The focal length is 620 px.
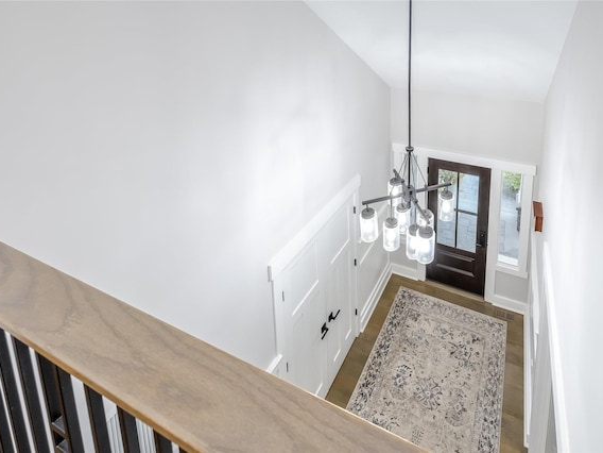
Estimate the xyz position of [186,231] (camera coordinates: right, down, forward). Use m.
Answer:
(-0.59, 0.02, 3.15)

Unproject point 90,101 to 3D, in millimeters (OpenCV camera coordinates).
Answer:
(-840, -497, 2467)

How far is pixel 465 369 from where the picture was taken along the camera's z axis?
5.38 meters

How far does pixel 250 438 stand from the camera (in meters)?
0.67

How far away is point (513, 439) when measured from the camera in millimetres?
4736

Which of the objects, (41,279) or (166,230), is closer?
(41,279)

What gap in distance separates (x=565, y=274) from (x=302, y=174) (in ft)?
6.76

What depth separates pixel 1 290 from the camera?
39.9 inches

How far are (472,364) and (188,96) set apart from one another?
12.2ft

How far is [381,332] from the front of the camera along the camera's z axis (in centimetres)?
585

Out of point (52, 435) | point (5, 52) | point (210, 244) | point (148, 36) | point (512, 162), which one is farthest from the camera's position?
point (512, 162)

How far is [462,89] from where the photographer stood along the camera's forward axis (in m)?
5.16

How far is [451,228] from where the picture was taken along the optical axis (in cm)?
625

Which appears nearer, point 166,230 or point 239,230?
point 166,230

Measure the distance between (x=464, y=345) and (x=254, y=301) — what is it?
8.47ft

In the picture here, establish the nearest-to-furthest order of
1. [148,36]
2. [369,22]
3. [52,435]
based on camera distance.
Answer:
[52,435] → [148,36] → [369,22]

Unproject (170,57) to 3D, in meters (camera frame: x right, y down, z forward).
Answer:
(-0.59, -0.76, 2.80)

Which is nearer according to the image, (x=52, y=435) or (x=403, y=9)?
(x=52, y=435)

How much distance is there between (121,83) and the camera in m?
2.58

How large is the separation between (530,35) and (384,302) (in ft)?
11.1

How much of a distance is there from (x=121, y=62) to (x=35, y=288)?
1762 millimetres

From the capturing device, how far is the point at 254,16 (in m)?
3.32

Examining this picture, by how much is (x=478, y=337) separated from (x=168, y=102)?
13.2 ft
